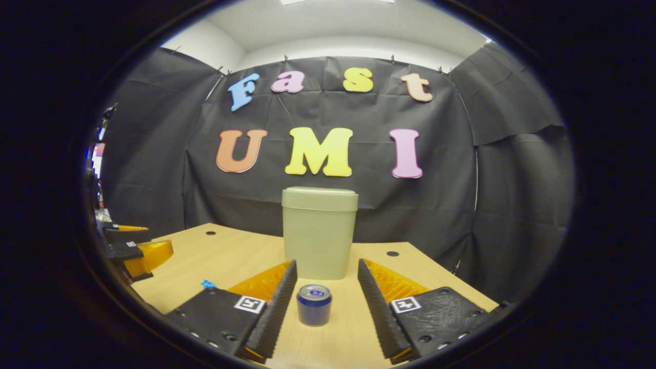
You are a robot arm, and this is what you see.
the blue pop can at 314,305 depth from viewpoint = 18 cm
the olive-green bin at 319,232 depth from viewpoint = 41 cm
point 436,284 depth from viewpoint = 35 cm
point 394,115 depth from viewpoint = 81 cm
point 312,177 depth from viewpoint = 86 cm
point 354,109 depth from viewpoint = 86 cm
